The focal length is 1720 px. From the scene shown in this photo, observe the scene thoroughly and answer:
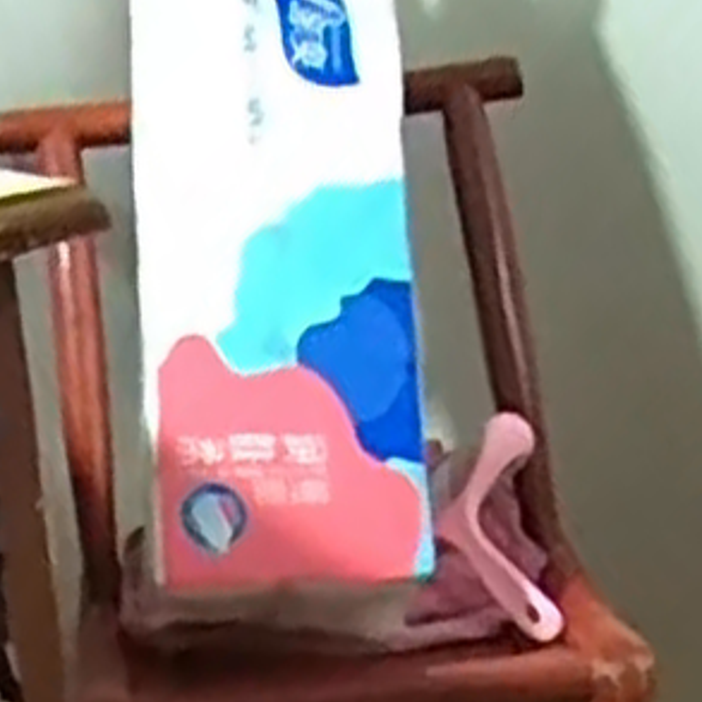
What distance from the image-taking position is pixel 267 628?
44.91 inches

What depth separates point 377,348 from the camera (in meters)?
1.089

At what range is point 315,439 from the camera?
107.9cm

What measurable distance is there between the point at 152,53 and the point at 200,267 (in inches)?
5.86

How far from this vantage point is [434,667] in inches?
43.95

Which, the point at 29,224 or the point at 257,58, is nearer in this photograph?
the point at 29,224

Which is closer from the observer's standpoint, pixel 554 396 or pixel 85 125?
pixel 85 125

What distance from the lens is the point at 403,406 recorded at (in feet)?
3.577

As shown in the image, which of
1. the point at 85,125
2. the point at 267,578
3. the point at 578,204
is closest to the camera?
the point at 267,578

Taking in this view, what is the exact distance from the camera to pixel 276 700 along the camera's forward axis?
3.623ft

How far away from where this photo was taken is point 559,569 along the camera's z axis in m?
1.164

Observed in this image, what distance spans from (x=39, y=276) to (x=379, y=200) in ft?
0.943

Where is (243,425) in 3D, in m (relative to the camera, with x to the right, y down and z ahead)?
(-0.068, 0.047, 1.080)

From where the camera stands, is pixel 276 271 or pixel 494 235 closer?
pixel 276 271

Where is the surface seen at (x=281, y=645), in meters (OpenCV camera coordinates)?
(-0.046, 0.198, 1.144)

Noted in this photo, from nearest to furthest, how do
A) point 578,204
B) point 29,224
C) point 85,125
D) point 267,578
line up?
1. point 29,224
2. point 267,578
3. point 85,125
4. point 578,204

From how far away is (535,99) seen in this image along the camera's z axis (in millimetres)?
1429

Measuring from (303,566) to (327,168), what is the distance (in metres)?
0.267

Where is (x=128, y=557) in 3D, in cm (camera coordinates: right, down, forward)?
(-15.9, 14.7, 121.9)

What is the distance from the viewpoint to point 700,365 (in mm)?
1377

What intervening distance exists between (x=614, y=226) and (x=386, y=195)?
0.352 metres

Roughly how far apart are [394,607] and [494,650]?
7.2 centimetres

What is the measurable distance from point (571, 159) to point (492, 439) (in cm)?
31.5
